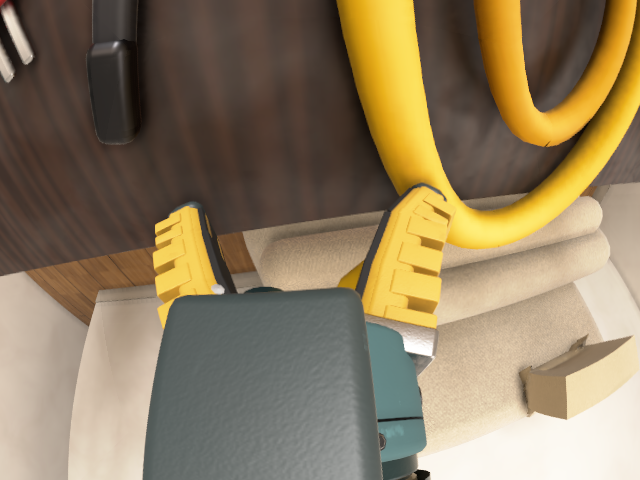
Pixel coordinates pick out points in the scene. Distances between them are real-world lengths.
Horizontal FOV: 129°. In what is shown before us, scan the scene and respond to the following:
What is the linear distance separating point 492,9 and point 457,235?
4.61 inches

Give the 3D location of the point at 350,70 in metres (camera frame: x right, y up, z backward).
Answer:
(0.012, 0.068, -0.100)

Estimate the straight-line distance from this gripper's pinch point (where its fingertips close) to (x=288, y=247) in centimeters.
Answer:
57.5

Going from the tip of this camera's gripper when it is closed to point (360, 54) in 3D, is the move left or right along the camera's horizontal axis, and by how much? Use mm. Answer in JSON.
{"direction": "right", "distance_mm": 21}

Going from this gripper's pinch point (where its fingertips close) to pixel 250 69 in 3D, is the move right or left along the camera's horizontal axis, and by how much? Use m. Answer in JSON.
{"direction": "left", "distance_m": 0.019}

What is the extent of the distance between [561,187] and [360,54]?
6.23 inches

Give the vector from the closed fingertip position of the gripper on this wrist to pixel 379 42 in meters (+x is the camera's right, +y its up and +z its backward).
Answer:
(0.026, 0.053, 0.058)

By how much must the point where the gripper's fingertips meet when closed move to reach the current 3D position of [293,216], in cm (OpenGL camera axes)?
(-0.7, 0.5, -2.7)

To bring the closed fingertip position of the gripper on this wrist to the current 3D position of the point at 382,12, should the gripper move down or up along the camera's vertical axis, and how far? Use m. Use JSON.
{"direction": "up", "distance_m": 0.060}

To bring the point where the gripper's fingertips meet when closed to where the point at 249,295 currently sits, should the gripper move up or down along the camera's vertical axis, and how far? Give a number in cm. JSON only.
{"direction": "down", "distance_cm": 1.6}

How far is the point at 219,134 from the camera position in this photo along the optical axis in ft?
0.373

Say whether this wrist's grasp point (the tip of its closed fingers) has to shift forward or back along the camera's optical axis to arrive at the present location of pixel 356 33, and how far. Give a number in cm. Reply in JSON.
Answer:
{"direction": "back", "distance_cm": 5.7}

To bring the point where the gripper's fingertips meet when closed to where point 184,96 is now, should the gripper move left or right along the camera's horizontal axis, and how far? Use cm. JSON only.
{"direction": "left", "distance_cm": 4.8}

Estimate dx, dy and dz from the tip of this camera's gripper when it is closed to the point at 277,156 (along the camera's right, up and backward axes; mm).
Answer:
(-12, 31, 3)

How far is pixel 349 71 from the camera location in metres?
0.100

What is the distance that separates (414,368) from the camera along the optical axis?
7.0 cm

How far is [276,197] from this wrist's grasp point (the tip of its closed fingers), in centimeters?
2.5

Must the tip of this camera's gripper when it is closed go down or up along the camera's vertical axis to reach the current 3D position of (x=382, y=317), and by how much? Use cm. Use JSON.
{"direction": "down", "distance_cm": 3.0}

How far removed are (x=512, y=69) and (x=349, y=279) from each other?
15.2cm

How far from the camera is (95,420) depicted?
910mm
